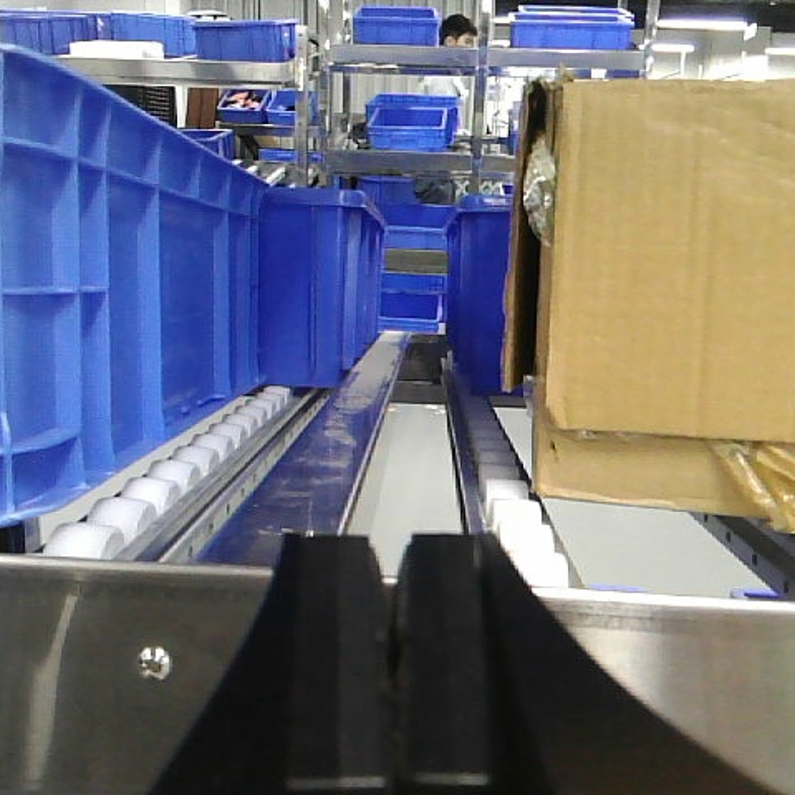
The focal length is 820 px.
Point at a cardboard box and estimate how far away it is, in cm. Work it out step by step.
Pixel: (719, 280)
Edges: (710, 81), (710, 512)
Size in the image = 512 - 81 = 431 px
Real size ~ 19.2 cm
Distance = focal length * real size / size in the image = 820 * 19.2 / 431 = 36.5 cm
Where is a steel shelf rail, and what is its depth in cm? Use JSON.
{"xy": [58, 663], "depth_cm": 23.6}
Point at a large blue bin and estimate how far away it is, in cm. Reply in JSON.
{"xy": [42, 280], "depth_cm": 29.8}
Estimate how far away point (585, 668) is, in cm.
8.1
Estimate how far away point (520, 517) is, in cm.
37.2
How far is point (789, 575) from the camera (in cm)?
36.1
